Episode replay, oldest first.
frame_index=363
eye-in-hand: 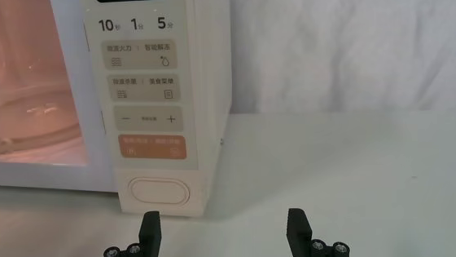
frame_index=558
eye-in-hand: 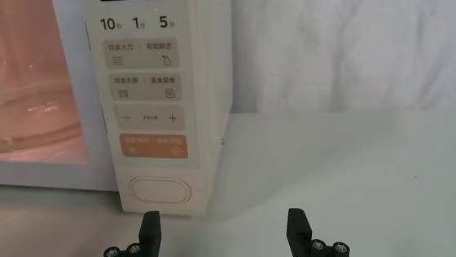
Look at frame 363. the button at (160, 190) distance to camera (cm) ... 29
